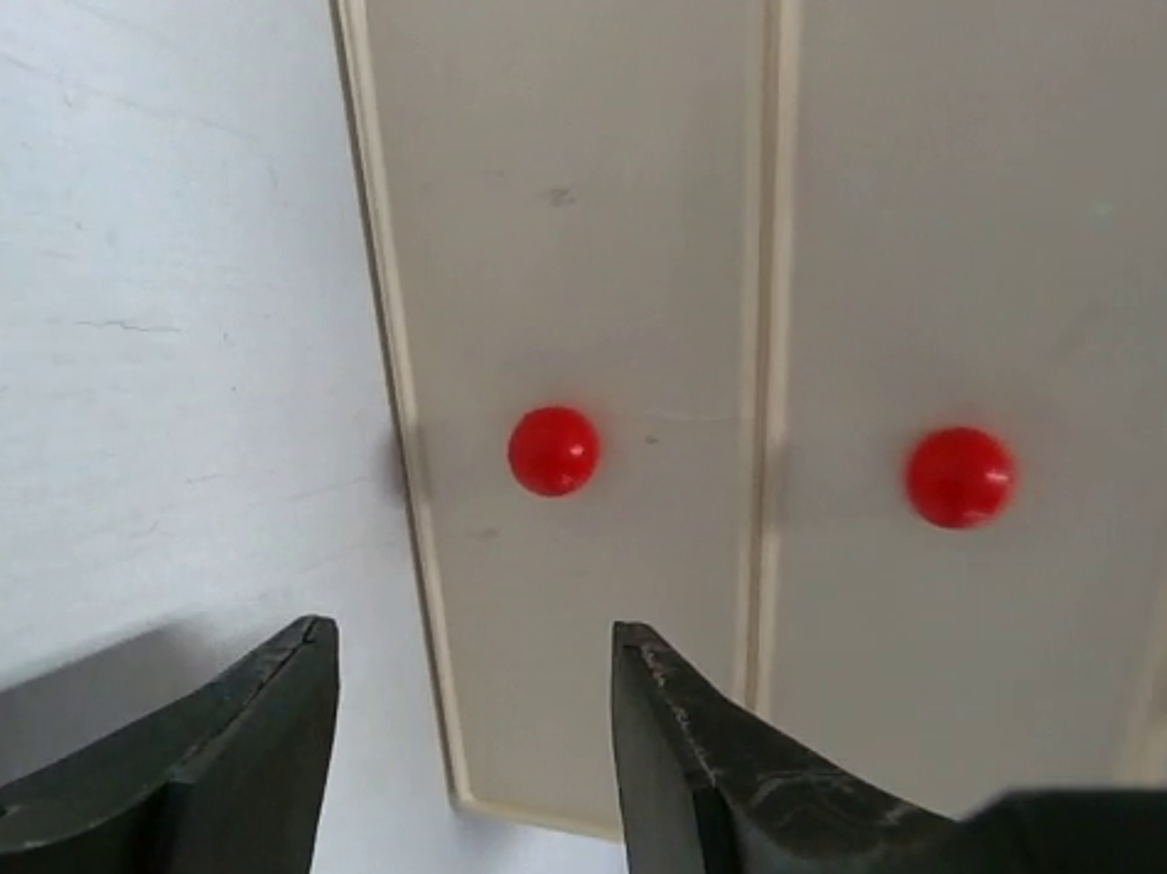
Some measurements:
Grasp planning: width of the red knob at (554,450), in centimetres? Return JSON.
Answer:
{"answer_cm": 1.8}
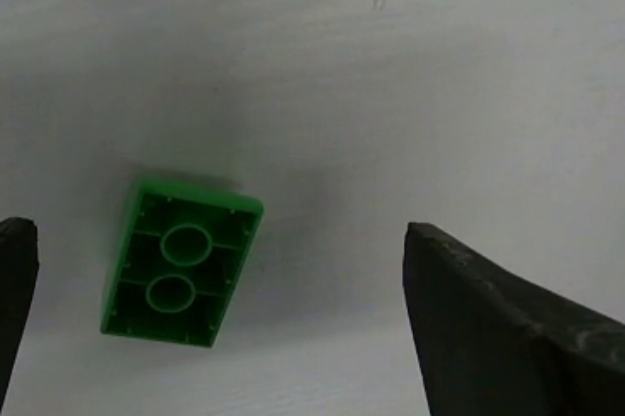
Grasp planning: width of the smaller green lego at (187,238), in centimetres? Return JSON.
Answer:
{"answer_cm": 3.1}
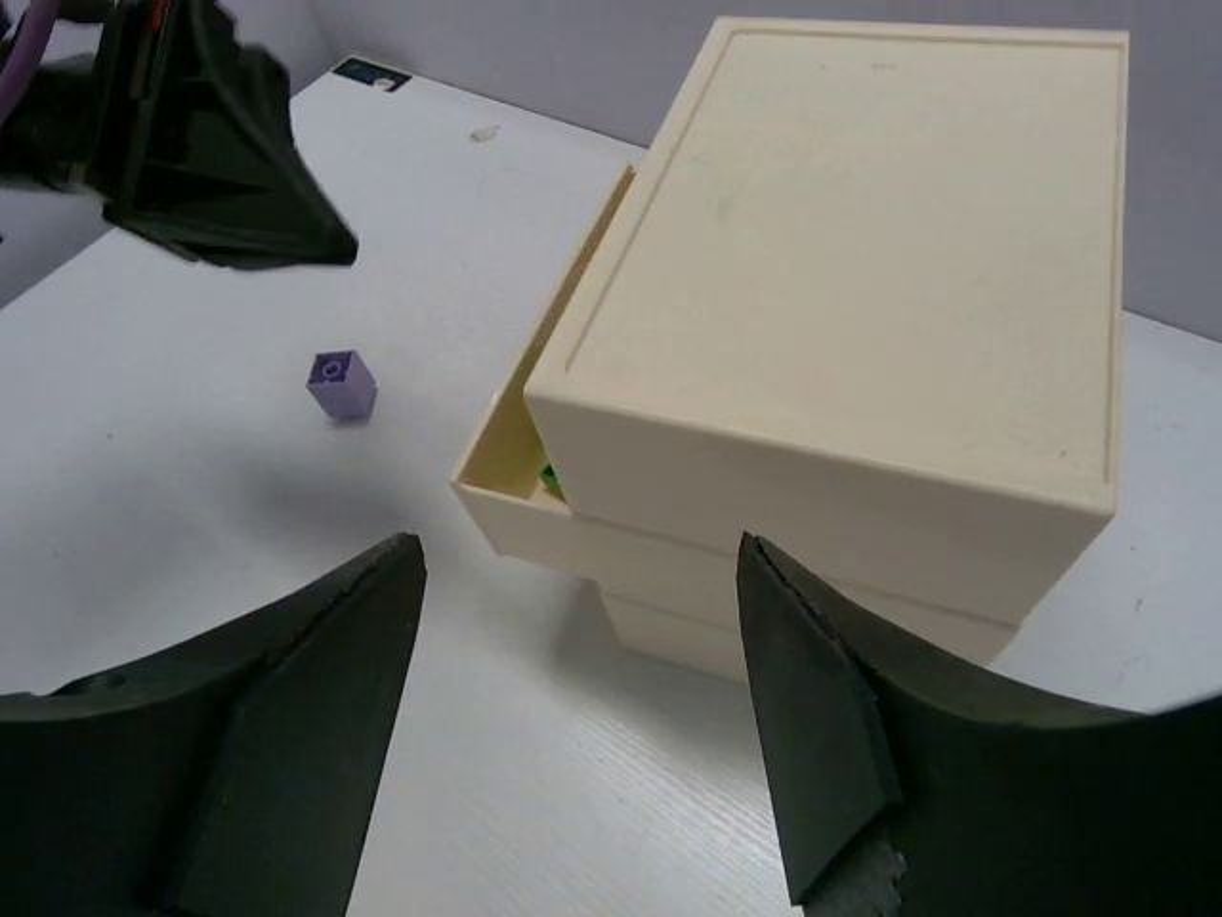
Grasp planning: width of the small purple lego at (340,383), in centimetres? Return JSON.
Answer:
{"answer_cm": 4.8}
